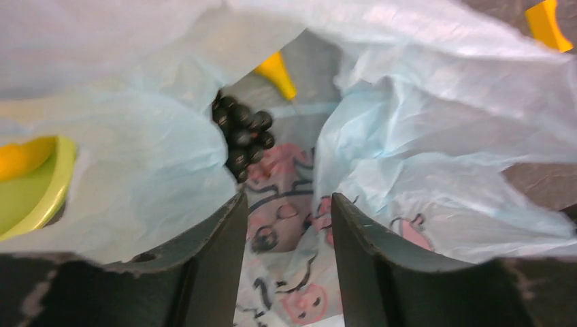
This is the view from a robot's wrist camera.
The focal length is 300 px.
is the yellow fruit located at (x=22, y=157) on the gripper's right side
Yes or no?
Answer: No
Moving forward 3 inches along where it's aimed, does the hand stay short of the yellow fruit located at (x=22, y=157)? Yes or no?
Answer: No
